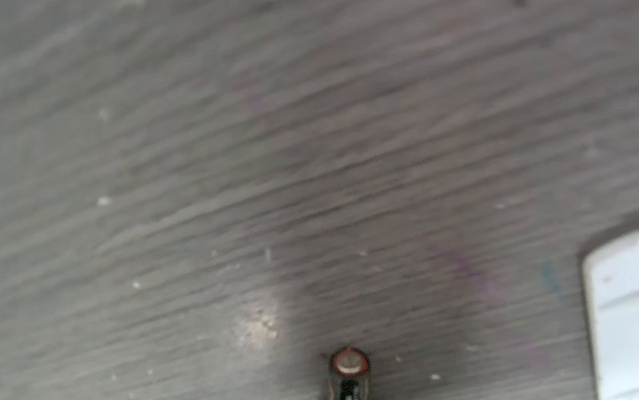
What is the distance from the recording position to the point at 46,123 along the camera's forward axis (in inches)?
2.94

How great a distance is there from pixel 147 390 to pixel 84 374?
17 mm

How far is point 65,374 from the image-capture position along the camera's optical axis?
9.4cm

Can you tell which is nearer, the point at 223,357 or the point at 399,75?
the point at 399,75

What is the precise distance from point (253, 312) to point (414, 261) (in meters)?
0.040

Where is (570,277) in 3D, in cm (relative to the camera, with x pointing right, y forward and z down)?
(5.6, 6.9, 1.6)

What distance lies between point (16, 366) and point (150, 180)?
2.74 inches

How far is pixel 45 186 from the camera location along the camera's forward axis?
0.079 metres

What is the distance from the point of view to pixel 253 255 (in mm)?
77

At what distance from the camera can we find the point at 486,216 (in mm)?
68

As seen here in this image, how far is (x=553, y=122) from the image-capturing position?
0.202 feet

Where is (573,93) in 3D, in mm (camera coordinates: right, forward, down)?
(47, 60, -18)

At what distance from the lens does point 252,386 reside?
8.8cm

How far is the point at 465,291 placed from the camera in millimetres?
73

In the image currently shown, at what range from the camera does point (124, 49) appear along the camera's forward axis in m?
0.069

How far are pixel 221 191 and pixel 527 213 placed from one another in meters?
0.064

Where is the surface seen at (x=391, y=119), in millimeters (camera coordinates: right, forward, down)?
(14, 65, -14)

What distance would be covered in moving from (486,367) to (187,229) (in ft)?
0.257
